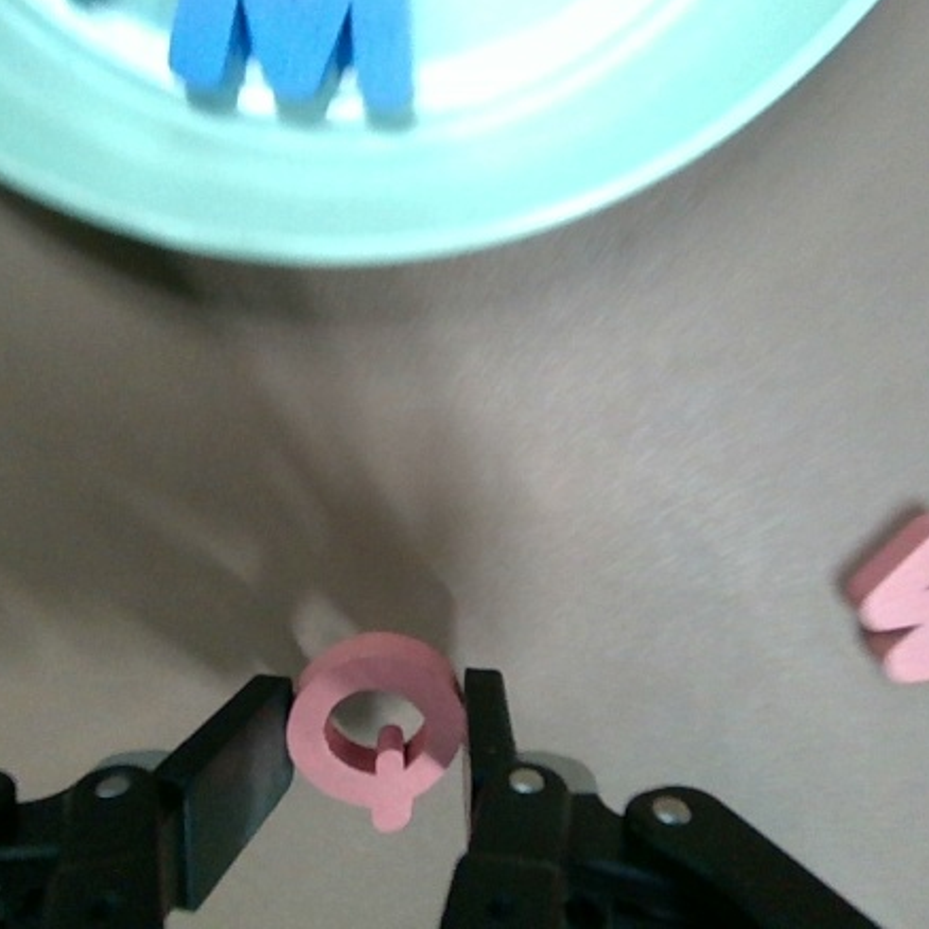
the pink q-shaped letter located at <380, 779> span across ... 31 mm
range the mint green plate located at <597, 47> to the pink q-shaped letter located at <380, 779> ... 132 mm
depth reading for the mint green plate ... 136 mm
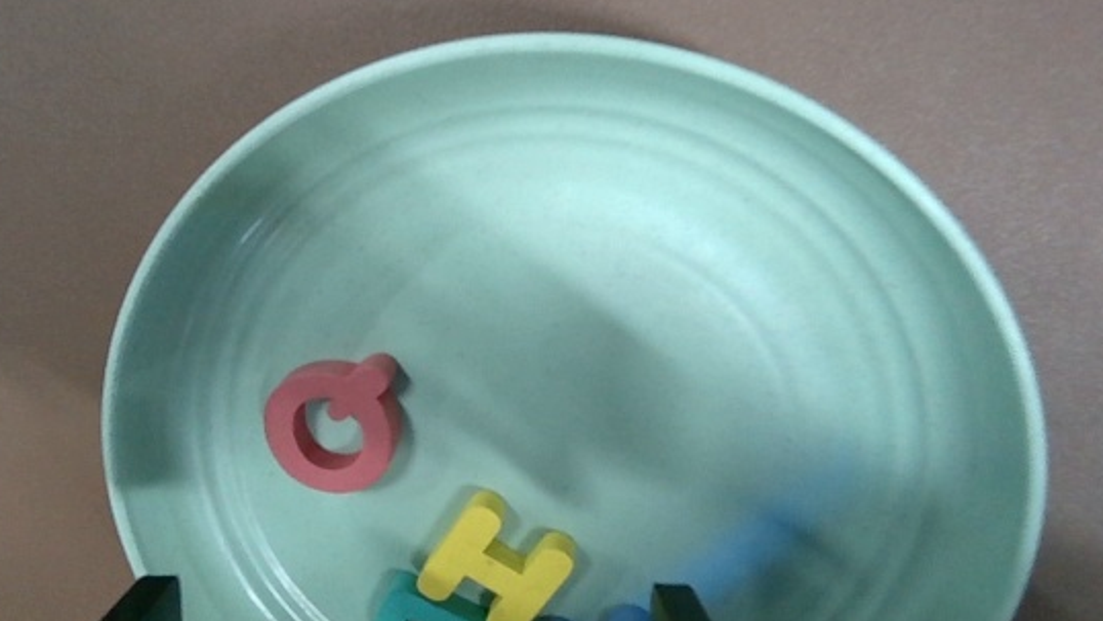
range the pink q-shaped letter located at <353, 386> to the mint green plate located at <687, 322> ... 77 mm
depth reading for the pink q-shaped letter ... 182 mm
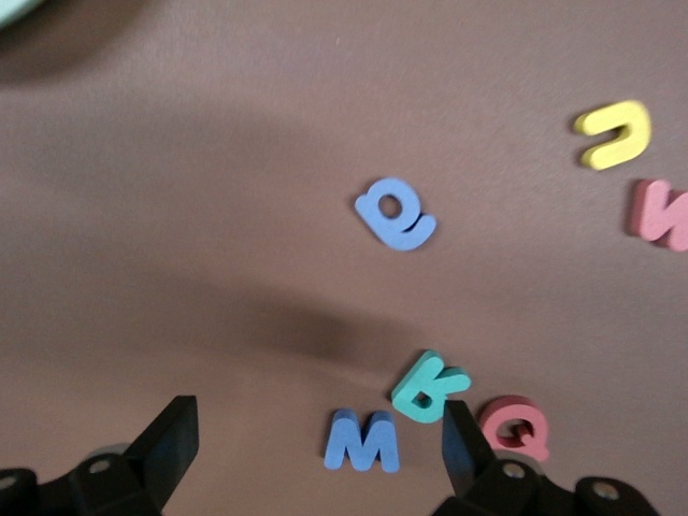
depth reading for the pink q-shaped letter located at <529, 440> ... 203 mm
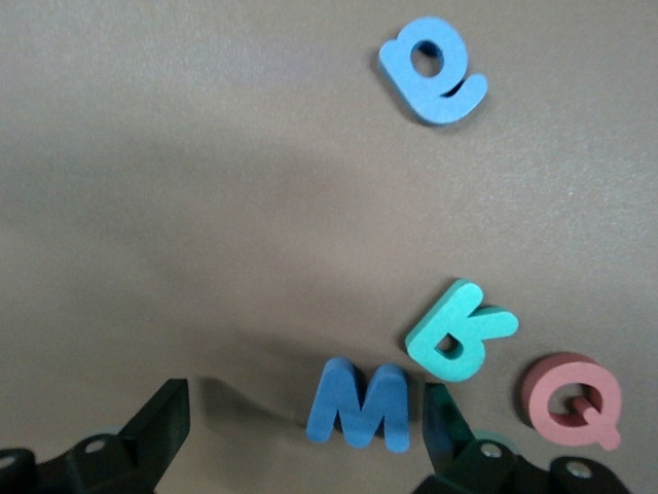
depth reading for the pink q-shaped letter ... 139 mm
